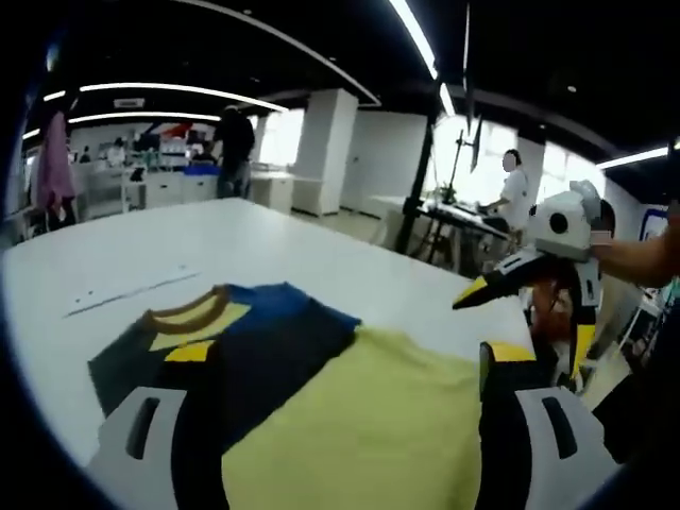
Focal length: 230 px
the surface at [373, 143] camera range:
4858 millimeters.
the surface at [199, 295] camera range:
277 millimeters.
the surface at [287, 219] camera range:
761 millimeters.
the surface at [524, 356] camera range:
69 millimeters.
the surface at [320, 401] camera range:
174 millimeters.
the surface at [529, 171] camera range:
3286 millimeters.
